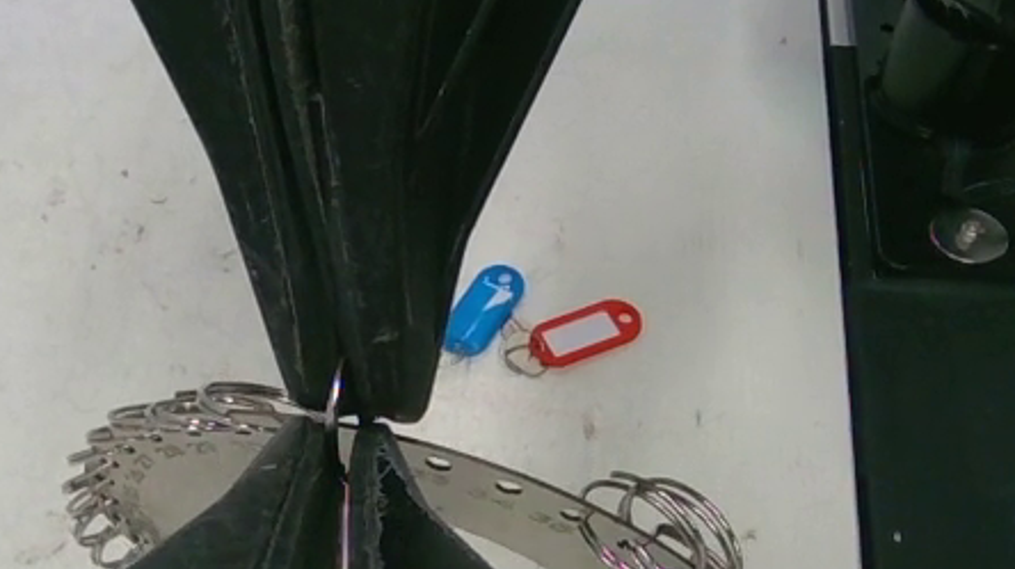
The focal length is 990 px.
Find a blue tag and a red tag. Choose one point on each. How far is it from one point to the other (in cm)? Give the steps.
Blue tag: pixel (492, 293), depth ≈ 42.5 cm
Red tag: pixel (600, 327), depth ≈ 41.2 cm
Offset in the image plane ≈ 4.6 cm
Depth offset = 42.5 - 41.2 = 1.3 cm
Total distance = √(offset in the image plane² + depth offset²) = √(4.6² + 1.3²) = 4.8 cm
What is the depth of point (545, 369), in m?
0.407
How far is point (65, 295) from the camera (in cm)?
46.1
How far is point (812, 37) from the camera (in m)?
0.496
